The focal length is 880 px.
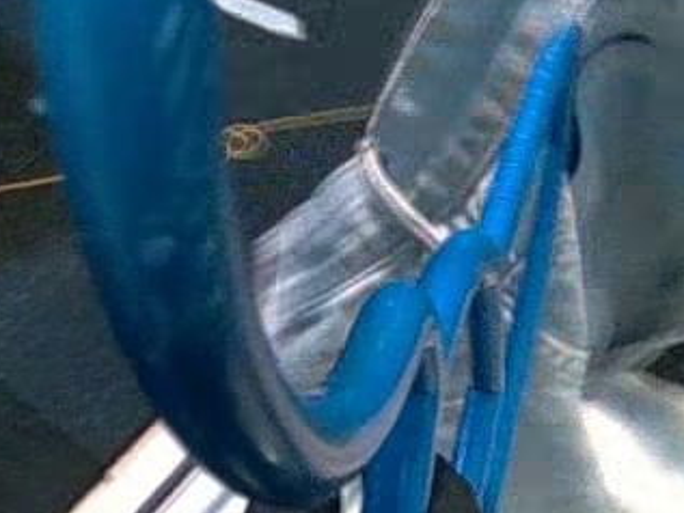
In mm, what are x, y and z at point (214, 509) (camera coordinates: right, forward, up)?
(-135, 903, -270)

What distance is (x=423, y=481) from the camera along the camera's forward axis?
0.072 m

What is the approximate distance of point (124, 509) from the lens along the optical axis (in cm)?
90.3

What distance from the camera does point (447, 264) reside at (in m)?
0.093

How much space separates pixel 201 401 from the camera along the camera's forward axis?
65 millimetres

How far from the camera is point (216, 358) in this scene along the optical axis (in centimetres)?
6.6

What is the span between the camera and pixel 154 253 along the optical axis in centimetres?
6.5

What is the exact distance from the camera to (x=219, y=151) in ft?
0.227

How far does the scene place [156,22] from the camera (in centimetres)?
6.5

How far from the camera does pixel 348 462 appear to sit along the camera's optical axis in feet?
0.203
